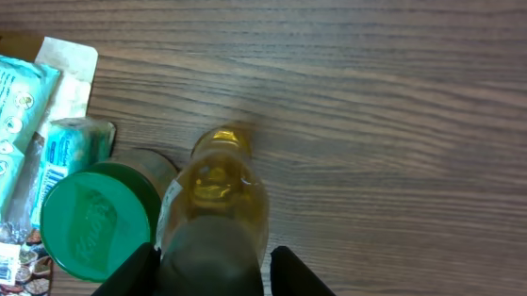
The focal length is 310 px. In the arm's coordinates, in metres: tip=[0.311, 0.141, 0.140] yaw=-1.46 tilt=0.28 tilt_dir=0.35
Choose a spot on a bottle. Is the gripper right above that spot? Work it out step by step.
Bottle: at (211, 234)
Spot straight below the gripper: (222, 260)
Gap right in the image ≈ -0.003 m
Gap up in the image ≈ 0.013 m
Image right, in the arm's axes = (cos(yaw), sin(yaw)) = (cos(-1.46), sin(-1.46)) = (0.111, -0.994)
Image up, in the arm's axes = (-sin(yaw), cos(yaw)) = (0.994, 0.111)
Move = gap right × image right + gap up × image up = -0.003 × (0.111, -0.994) + 0.013 × (0.994, 0.111) = (0.013, 0.004) m
Goal = tip + move = (0.311, 0.141) + (0.013, 0.004) = (0.324, 0.145) m
Distance to move = √(0.013² + 0.004²) = 0.014 m
Lined up (within 0.02 m)? 0.014 < 0.02, so yes
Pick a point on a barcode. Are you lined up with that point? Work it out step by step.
Barcode: at (2, 272)
Spot straight below the gripper: (222, 260)
Gap right in the image ≈ -0.190 m
Gap up in the image ≈ -0.090 m
Image right, in the arm's axes = (cos(yaw), sin(yaw)) = (cos(-1.46), sin(-1.46)) = (0.111, -0.994)
Image up, in the arm's axes = (-sin(yaw), cos(yaw)) = (0.994, 0.111)
Move = gap right × image right + gap up × image up = -0.190 × (0.111, -0.994) + (-0.090) × (0.994, 0.111) = (-0.111, 0.179) m
Goal = tip + move = (0.311, 0.141) + (-0.111, 0.179) = (0.200, 0.320) m
Distance to move = √((-0.111)² + 0.179²) = 0.211 m
Lined up (within 0.02 m)? 0.211 ≥ 0.02, so no
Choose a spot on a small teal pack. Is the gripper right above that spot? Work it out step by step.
Small teal pack: at (79, 140)
Spot straight below the gripper: (222, 260)
Gap right in the image ≈ -0.102 m
Gap up in the image ≈ 0.023 m
Image right, in the arm's axes = (cos(yaw), sin(yaw)) = (cos(-1.46), sin(-1.46)) = (0.111, -0.994)
Image up, in the arm's axes = (-sin(yaw), cos(yaw)) = (0.994, 0.111)
Move = gap right × image right + gap up × image up = -0.102 × (0.111, -0.994) + 0.023 × (0.994, 0.111) = (0.012, 0.104) m
Goal = tip + move = (0.311, 0.141) + (0.012, 0.104) = (0.323, 0.245) m
Distance to move = √(0.012² + 0.104²) = 0.105 m
Lined up (within 0.02 m)? 0.105 ≥ 0.02, so no
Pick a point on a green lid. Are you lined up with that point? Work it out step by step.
Green lid: at (100, 210)
Spot straight below the gripper: (222, 260)
Gap right in the image ≈ -0.073 m
Gap up in the image ≈ -0.011 m (measured in the arm's xy plane; from this camera angle, the point appears above the landing spot)
Image right, in the arm's axes = (cos(yaw), sin(yaw)) = (cos(-1.46), sin(-1.46)) = (0.111, -0.994)
Image up, in the arm's axes = (-sin(yaw), cos(yaw)) = (0.994, 0.111)
Move = gap right × image right + gap up × image up = -0.073 × (0.111, -0.994) + (-0.011) × (0.994, 0.111) = (-0.019, 0.071) m
Goal = tip + move = (0.311, 0.141) + (-0.019, 0.071) = (0.292, 0.212) m
Distance to move = √((-0.019)² + 0.071²) = 0.073 m
Lined up (within 0.02 m)? 0.073 ≥ 0.02, so no
